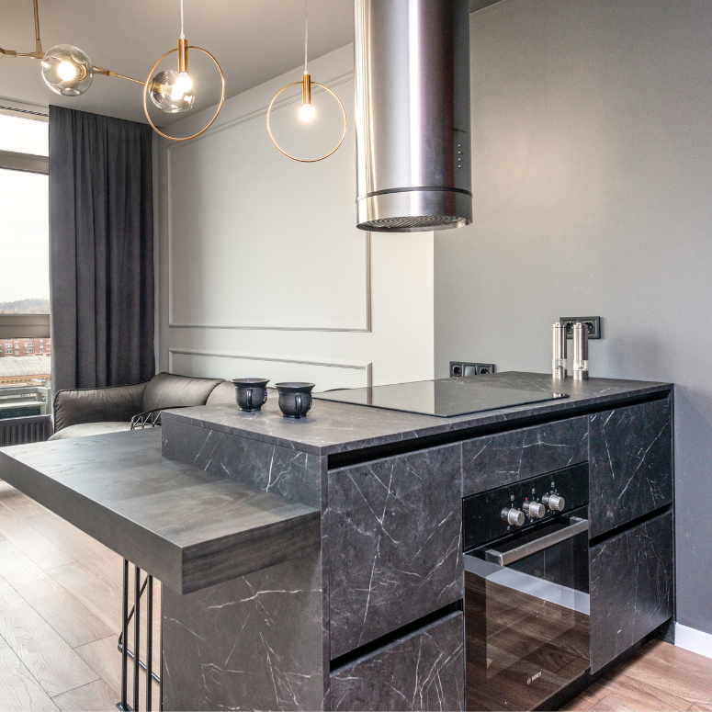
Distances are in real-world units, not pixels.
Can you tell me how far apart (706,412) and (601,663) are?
859 mm

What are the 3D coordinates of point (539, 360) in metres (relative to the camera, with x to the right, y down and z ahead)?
(0.72, 0.02, 2.37)

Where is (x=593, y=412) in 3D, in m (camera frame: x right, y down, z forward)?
(0.70, 0.17, 1.78)

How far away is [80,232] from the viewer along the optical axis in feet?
14.1

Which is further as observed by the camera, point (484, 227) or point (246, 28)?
point (246, 28)

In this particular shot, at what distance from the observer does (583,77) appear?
222 cm

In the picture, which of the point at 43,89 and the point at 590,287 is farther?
the point at 43,89

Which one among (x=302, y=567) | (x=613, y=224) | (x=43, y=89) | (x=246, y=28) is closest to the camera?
(x=302, y=567)

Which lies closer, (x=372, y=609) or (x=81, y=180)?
(x=372, y=609)

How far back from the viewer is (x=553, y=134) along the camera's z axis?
230cm

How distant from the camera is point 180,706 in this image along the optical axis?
4.92ft

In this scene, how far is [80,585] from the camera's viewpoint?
254 centimetres

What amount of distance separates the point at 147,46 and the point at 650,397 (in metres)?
3.04

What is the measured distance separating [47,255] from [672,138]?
4051 mm

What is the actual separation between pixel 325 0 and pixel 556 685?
284cm

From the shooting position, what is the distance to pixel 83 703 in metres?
1.76

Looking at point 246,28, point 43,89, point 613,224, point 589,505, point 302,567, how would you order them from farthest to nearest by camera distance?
point 43,89
point 246,28
point 613,224
point 589,505
point 302,567

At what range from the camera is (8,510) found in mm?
3582

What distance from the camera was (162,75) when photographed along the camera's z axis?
6.29 feet

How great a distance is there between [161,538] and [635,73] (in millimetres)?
2121

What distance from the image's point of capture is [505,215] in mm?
2459

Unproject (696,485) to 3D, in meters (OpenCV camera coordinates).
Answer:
(1.14, 0.43, 2.02)

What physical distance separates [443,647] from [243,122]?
3.50 meters
